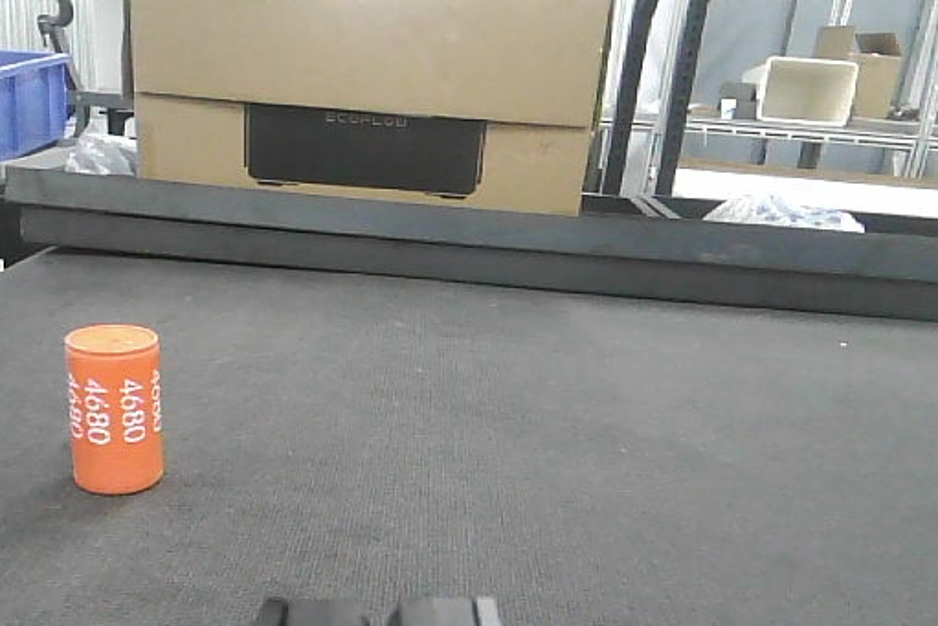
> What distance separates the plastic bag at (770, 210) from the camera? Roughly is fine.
~1.60 m
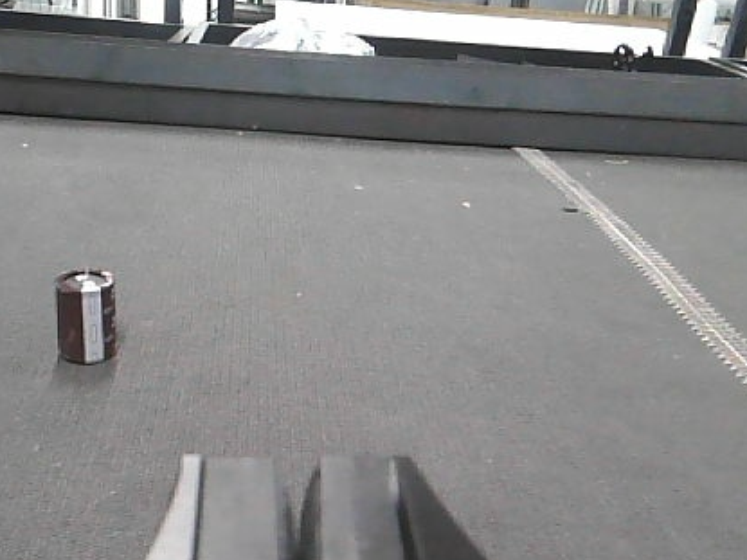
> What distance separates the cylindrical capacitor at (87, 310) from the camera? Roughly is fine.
~0.46 m
